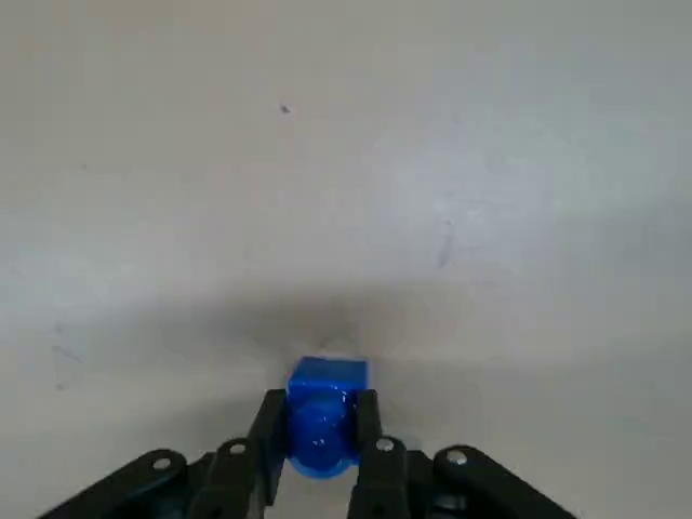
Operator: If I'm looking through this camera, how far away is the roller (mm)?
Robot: Not visible
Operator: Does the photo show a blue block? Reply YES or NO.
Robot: YES
